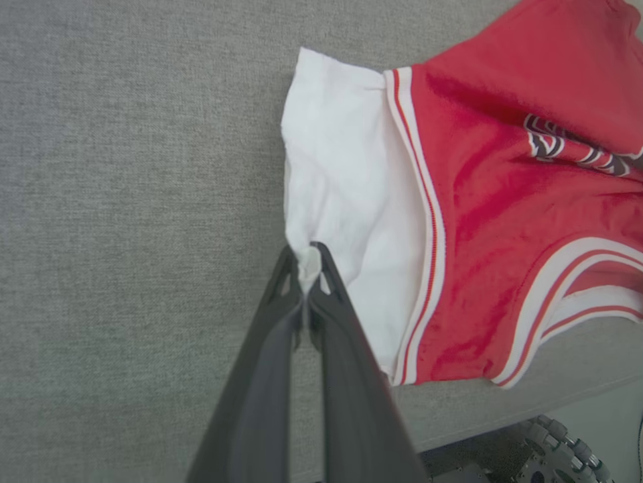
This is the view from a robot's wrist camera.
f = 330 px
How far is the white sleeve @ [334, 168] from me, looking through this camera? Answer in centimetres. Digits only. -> 15.7
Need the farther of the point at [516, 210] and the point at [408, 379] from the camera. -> point at [516, 210]
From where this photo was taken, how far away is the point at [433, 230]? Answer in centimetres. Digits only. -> 17.5
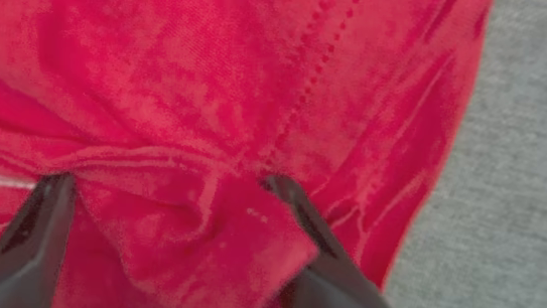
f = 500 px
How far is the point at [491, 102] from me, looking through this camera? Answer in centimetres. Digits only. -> 10.9
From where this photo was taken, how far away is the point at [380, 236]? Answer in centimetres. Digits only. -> 10.7
